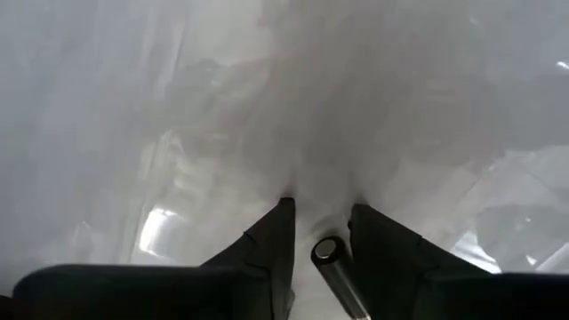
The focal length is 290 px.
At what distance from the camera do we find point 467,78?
0.075 metres

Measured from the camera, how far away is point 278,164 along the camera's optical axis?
9.0cm

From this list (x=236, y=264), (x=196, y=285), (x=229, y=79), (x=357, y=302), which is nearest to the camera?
(x=196, y=285)

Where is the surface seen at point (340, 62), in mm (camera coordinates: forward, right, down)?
(76, 14, -26)

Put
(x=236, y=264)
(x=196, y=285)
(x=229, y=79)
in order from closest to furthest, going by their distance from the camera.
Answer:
(x=196, y=285) → (x=236, y=264) → (x=229, y=79)

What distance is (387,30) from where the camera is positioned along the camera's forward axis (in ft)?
0.234

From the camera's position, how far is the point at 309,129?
85 mm

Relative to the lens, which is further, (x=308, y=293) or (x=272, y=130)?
(x=308, y=293)

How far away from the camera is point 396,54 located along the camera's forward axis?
0.074m

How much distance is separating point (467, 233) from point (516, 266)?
0.082 ft

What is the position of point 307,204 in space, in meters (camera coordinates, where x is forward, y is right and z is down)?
(0.094, 0.007, 0.014)

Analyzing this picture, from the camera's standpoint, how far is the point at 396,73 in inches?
2.98

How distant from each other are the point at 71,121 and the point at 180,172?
1.45 inches

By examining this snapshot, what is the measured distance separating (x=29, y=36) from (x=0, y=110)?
0.029 metres

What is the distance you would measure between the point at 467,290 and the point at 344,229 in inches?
2.25

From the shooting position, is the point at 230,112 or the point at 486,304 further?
the point at 230,112

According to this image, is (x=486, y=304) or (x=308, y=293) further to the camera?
(x=308, y=293)

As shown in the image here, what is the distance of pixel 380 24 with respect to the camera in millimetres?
71

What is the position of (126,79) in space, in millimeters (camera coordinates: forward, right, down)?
(83, -46, -24)

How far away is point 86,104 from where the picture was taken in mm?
87

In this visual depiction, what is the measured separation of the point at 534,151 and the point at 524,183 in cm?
1.1

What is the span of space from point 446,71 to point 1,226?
16.8cm

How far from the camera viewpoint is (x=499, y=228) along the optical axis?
0.311 feet
